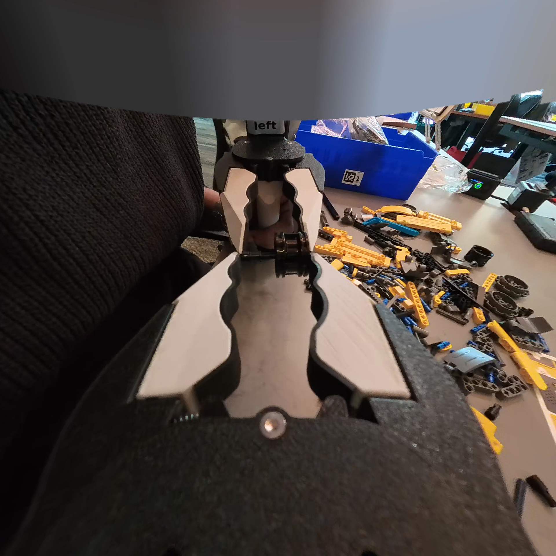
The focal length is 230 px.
Q: Judging from the image, how far is the axle at (255, 255) from pixel (220, 219) (centimeters)?
A: approx. 23.8 cm
Q: the depth at the hub at (290, 245) (centimeters)?
A: approx. 14.4 cm
Q: So how far away from us is the axle at (255, 255) in this picture (centimeters)?
A: approx. 15.1 cm
Q: Range to pixel (220, 219) (centimeters)?
A: approx. 36.3 cm
